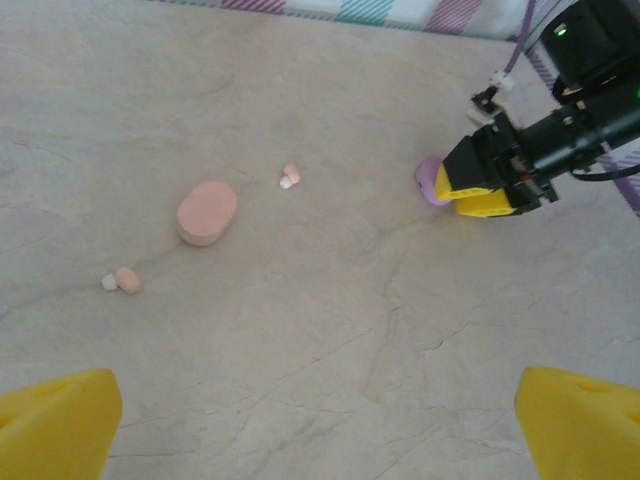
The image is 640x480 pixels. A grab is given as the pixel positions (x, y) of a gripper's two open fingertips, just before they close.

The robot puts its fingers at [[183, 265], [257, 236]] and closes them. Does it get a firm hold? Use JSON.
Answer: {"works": false, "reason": "slips"}

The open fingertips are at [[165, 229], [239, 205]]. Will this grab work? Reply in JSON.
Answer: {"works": true}

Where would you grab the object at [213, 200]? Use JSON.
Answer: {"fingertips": [[176, 201], [237, 237]]}

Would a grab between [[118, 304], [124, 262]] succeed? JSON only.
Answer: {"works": true}

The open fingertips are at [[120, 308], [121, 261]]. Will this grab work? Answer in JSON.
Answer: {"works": true}

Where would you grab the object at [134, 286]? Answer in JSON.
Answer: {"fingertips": [[117, 306], [129, 260]]}

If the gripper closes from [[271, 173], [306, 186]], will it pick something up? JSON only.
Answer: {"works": true}

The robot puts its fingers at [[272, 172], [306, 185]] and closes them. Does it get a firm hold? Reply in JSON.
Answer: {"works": true}

